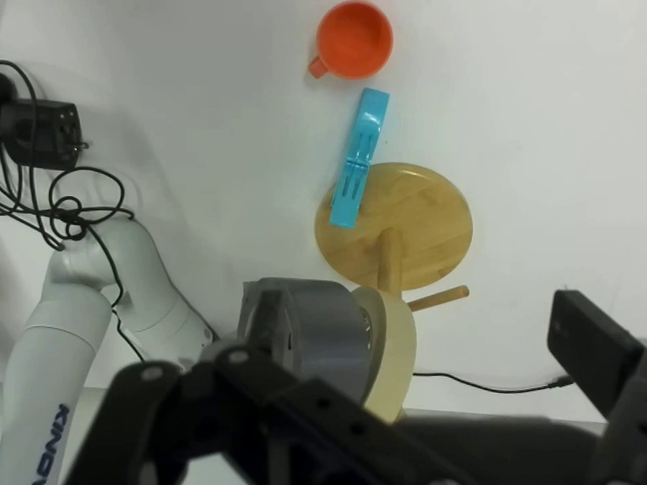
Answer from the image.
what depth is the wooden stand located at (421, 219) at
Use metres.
around 0.505 m
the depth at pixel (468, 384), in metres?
around 0.695 m
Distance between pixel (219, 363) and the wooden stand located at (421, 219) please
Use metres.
around 0.414 m
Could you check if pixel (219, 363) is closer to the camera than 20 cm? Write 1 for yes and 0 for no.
1
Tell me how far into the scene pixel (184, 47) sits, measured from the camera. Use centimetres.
around 43.8 cm
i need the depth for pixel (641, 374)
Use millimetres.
around 105 mm
